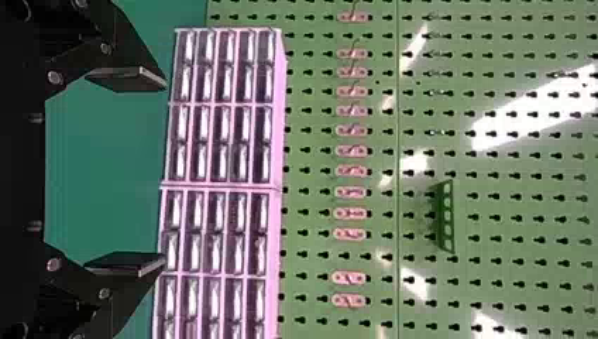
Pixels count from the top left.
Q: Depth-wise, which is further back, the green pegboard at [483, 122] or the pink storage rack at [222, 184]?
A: The green pegboard
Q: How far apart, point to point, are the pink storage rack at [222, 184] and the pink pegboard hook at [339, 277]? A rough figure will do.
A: 35 cm
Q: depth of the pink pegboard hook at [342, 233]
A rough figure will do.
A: 72 cm
